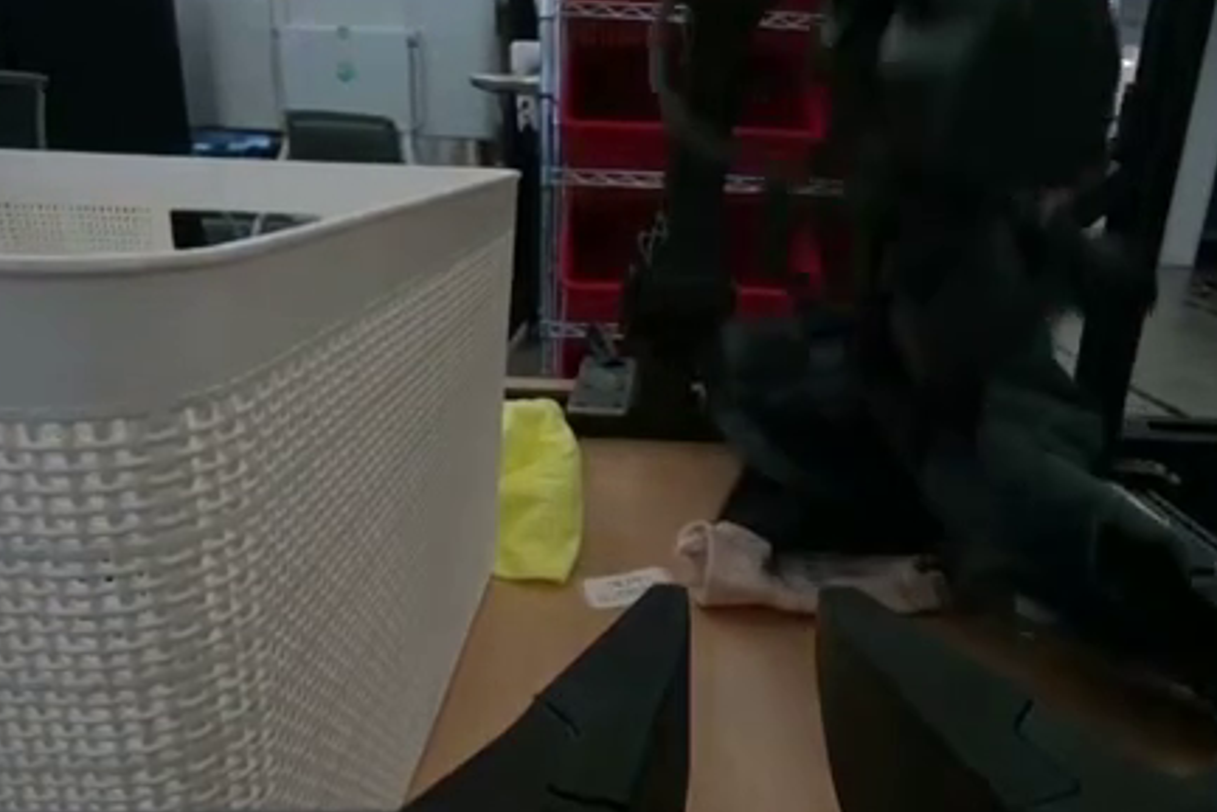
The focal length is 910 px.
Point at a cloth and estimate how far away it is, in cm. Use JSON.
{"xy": [734, 574], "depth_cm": 51.2}
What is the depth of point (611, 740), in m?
0.068
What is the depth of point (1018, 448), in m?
0.401
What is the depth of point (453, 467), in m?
0.376
